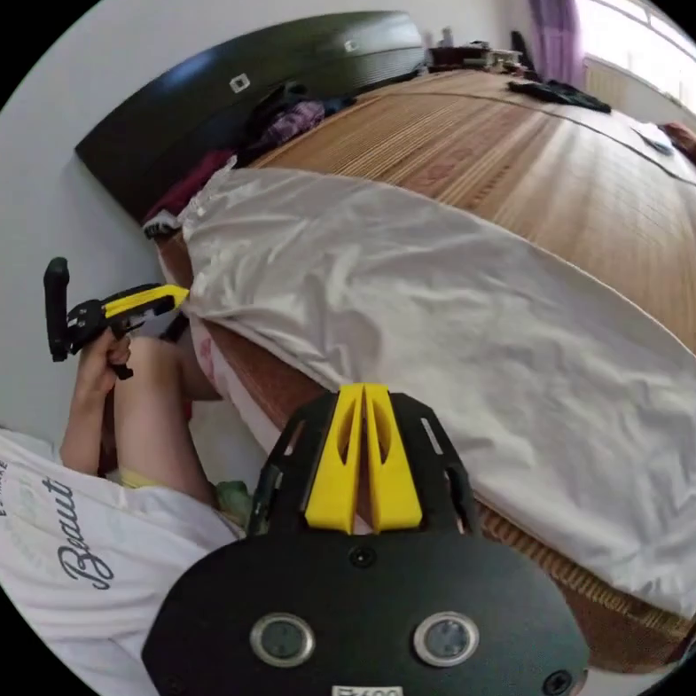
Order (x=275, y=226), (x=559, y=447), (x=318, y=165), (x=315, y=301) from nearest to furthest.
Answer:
(x=559, y=447)
(x=315, y=301)
(x=275, y=226)
(x=318, y=165)

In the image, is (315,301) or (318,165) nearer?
(315,301)

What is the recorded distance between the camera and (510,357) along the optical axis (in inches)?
15.08

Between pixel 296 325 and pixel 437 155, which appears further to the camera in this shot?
pixel 437 155

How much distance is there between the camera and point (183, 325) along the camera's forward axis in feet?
8.257

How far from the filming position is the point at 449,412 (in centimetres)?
37.3

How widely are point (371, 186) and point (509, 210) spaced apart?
0.395 m

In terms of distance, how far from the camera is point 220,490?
35.46 inches

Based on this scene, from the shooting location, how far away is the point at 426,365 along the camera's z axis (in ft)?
1.391

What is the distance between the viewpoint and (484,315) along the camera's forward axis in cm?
42.7

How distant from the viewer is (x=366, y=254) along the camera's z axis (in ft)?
1.860

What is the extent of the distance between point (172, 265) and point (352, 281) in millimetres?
987

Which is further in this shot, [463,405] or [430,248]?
[430,248]

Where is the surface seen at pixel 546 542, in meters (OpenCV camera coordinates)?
(0.303, 0.296, 0.236)

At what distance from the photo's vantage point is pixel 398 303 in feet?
1.603

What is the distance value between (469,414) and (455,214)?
0.457 metres

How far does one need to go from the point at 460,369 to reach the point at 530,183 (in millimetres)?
701

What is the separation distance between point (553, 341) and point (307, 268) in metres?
0.566

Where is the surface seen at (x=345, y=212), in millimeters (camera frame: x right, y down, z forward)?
(-11, -378, 648)

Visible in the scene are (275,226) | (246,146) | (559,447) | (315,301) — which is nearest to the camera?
(559,447)

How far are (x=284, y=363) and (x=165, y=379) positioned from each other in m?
0.726

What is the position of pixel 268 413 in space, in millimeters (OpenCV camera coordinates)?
(-170, 137, 508)

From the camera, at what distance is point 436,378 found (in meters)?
0.410
